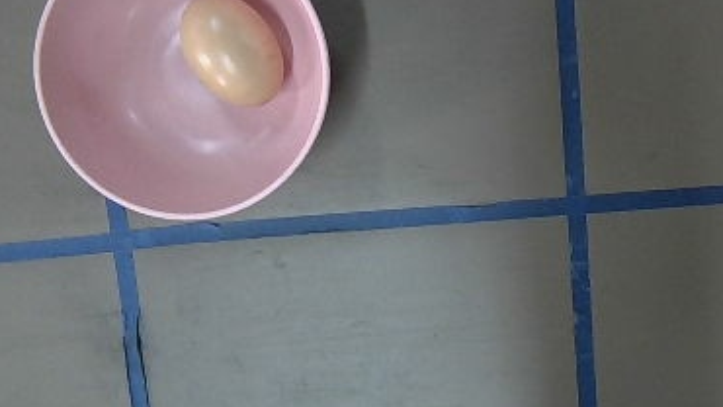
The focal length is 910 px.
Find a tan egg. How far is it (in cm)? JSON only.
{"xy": [229, 47], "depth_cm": 42.9}
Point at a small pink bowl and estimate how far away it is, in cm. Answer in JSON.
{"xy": [133, 122], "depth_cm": 45.5}
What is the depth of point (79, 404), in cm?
49.2
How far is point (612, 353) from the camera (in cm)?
48.4
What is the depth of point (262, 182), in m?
0.429
